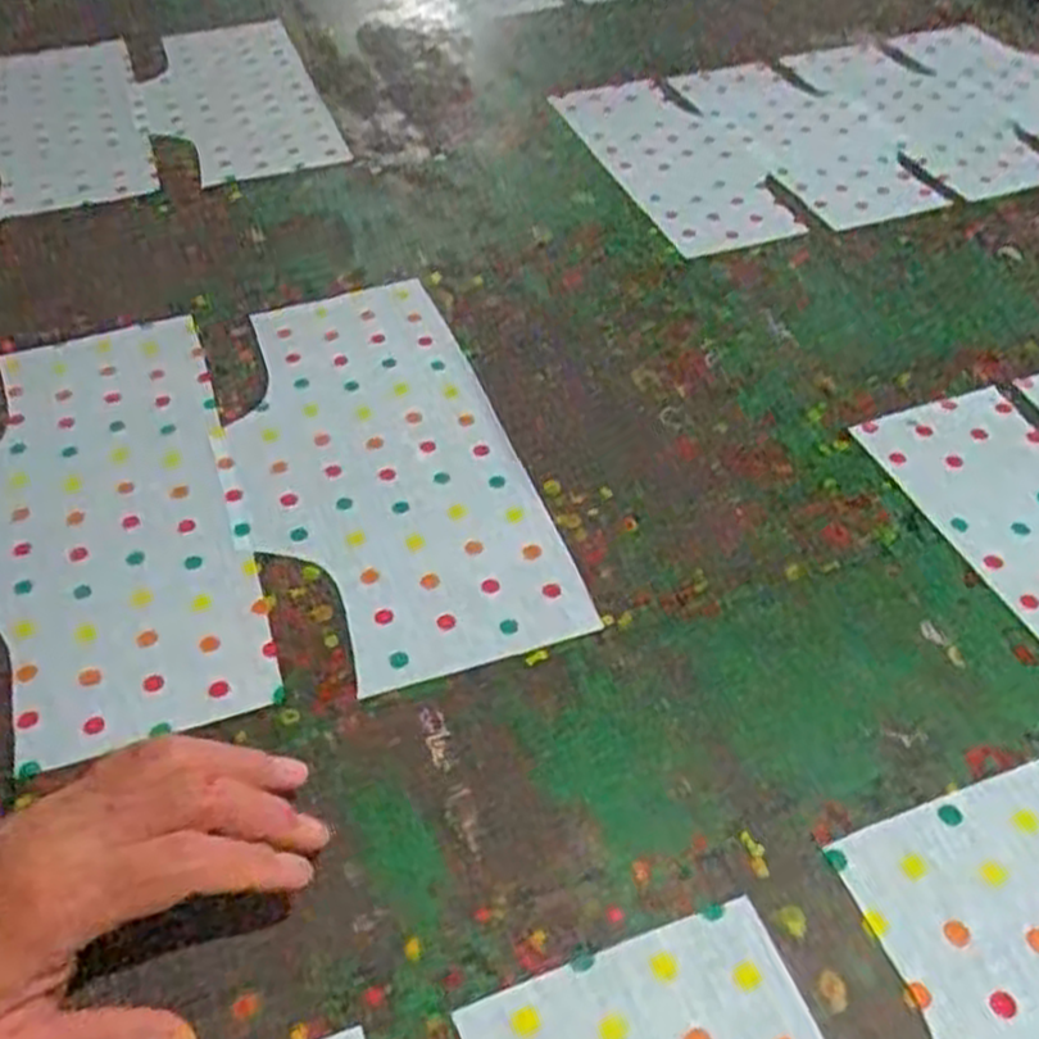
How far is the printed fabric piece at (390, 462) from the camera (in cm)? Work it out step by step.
Endpoints: (289, 306), (480, 666)
True size ≈ 23.8 cm
Size in the image = √((480 - 289)² + (666 - 306)²) = 408 px
Focal length ≈ 1010 px
Depth = focal length × true size / size in the image = 1010 × 23.8 / 408 = 58.9 cm
